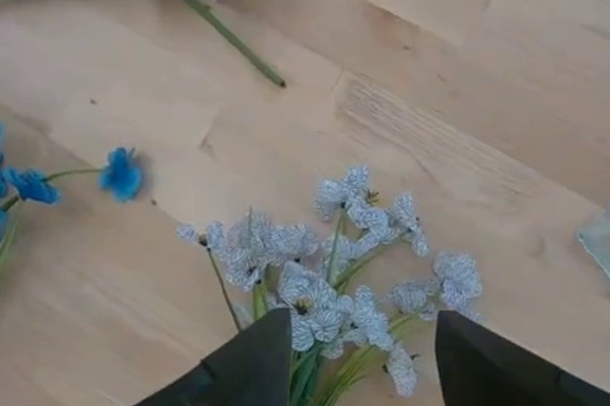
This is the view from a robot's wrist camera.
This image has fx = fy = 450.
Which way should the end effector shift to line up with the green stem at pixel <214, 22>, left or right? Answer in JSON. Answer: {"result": "left"}
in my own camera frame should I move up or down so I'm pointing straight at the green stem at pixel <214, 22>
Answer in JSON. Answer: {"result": "up"}
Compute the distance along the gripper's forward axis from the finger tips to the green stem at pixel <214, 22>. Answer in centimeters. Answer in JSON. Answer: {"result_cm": 23.8}
